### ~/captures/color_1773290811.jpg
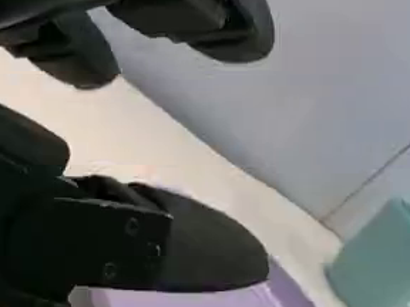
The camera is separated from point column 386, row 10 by 54.5 centimetres.
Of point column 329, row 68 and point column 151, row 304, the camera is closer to point column 151, row 304.
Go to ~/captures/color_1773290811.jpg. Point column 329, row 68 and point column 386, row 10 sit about 7.7 centimetres from each other.
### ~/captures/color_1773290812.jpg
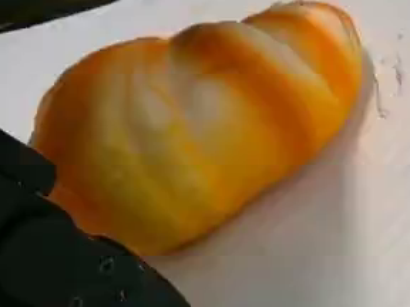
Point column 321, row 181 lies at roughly 14.4 centimetres from the camera.
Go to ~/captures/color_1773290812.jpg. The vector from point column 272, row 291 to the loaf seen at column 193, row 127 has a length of 4.1 centimetres.
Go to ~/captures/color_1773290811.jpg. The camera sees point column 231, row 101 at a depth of 58.8 centimetres.
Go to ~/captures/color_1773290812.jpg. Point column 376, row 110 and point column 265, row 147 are 3.7 centimetres apart.
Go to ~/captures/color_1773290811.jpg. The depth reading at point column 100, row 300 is 25.5 centimetres.
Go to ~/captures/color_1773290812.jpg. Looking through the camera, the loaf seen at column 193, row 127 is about 12.9 centimetres away.
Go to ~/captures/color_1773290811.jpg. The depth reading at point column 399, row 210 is 50.3 centimetres.
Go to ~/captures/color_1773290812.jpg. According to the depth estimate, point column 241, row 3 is 25.4 centimetres from the camera.
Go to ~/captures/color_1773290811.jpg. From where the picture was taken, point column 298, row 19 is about 55.1 centimetres away.
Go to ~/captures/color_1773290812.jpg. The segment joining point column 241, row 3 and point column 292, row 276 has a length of 16.0 centimetres.
